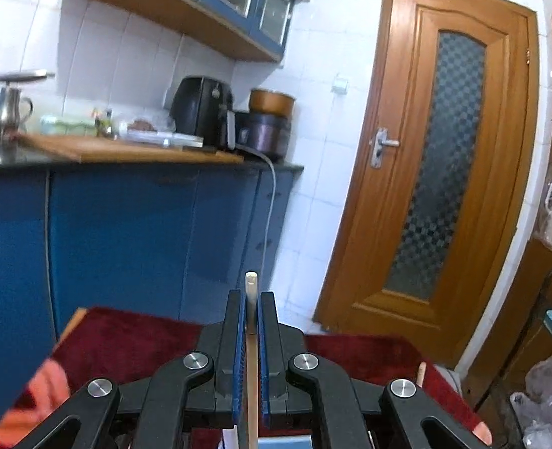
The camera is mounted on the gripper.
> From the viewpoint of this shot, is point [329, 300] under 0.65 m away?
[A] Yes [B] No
B
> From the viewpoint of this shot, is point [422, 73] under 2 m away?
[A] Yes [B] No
A
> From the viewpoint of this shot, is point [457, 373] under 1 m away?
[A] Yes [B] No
B
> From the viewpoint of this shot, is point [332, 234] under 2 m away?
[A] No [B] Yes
B
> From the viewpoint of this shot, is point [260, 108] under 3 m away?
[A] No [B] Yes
B
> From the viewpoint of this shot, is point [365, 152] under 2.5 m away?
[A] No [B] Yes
B
